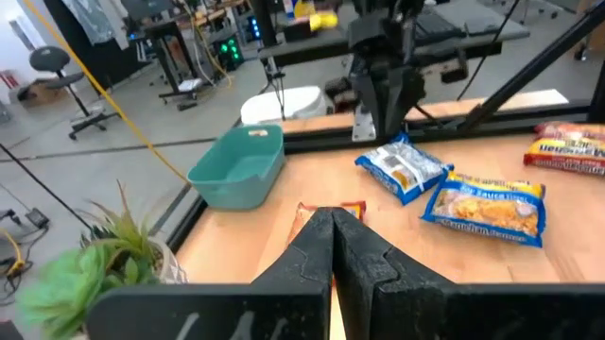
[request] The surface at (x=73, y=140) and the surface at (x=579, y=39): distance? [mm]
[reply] That's roughly 4710 millimetres.
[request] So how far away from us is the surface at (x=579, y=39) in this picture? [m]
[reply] Estimated at 0.471 metres.
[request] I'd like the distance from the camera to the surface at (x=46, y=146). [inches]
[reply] That's 149.9 inches.
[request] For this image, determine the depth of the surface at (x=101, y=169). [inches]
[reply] The camera is 114.7 inches from the surface at (x=101, y=169).
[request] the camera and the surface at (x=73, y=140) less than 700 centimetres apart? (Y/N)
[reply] Y
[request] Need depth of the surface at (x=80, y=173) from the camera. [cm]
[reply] It's about 293.5 centimetres away.
